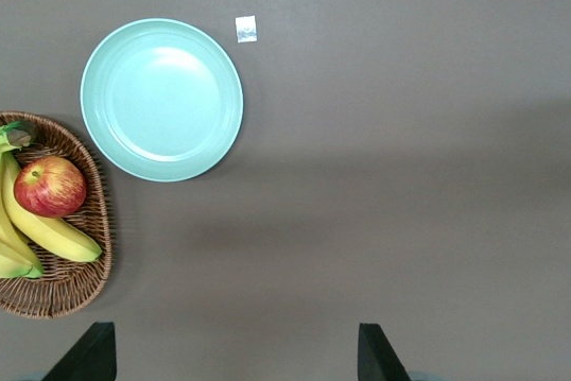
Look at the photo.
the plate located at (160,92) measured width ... 19.7 cm
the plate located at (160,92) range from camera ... 51.8 cm
